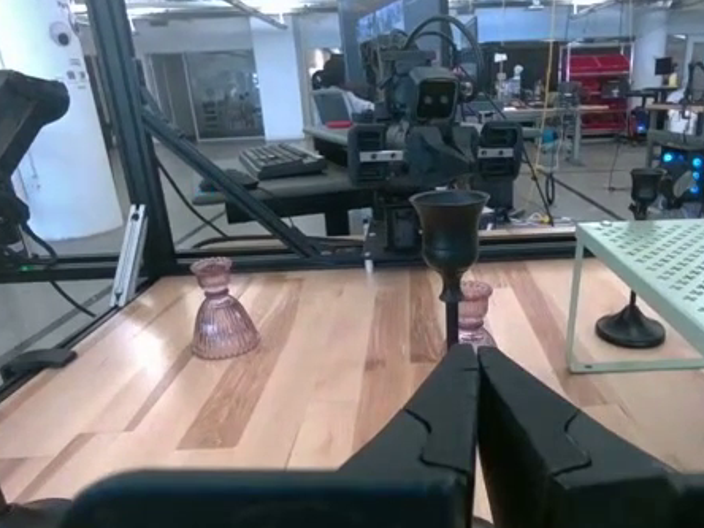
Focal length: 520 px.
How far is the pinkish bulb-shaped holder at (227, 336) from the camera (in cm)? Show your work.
Actual size ≈ 10.0 cm
Edge pixels: (224, 257), (226, 357)
Size in pixels = √((226 - 224)² + (357 - 257)²) = 100 px
Depth = focal length · actual size / size in pixels = 520 · 10.0 / 100 = 52.0 cm
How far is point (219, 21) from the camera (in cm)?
383.6
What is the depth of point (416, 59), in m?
0.563
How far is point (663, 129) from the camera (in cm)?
457.6
